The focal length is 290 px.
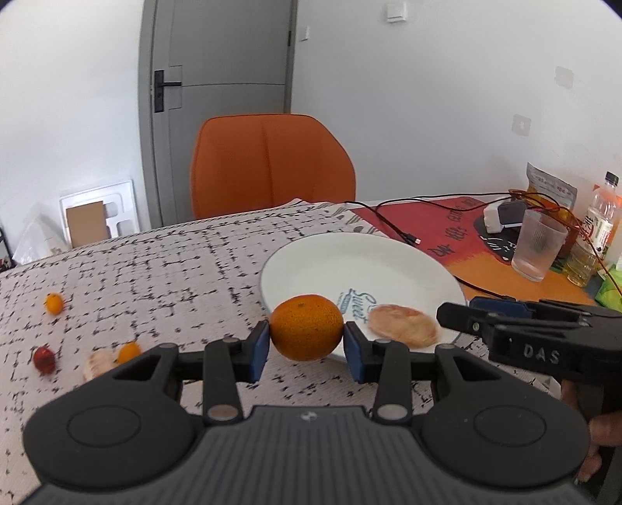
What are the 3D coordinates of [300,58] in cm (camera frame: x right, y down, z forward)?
(-4.6, -115.1, 136.5)

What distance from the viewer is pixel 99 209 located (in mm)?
1253

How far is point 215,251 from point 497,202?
0.58m

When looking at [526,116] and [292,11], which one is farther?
[292,11]

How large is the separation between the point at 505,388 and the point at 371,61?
1242 mm

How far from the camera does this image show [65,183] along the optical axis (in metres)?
1.11

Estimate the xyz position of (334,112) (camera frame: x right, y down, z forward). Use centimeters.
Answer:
(12.3, -70.2, 125.3)

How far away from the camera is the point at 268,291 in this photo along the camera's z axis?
0.849ft

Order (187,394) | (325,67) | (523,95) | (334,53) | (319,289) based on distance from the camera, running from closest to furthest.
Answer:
(187,394) → (319,289) → (523,95) → (334,53) → (325,67)

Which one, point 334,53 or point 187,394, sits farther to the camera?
point 334,53

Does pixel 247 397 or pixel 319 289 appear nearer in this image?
pixel 247 397

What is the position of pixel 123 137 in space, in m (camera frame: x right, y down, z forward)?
(-0.982, -0.644, 1.199)

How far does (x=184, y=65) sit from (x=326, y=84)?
76.3cm

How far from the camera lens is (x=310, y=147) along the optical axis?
79.0 cm

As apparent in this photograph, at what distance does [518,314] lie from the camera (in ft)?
0.54

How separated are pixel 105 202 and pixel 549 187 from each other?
1.86 m

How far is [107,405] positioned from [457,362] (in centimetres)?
10.5

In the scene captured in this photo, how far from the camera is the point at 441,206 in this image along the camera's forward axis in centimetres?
62.6

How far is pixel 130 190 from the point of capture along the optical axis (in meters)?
1.34

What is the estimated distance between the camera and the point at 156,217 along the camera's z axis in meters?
1.50

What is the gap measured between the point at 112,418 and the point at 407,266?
32.8 cm

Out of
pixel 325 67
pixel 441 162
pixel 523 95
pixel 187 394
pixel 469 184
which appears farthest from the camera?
pixel 325 67

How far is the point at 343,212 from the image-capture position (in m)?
0.50
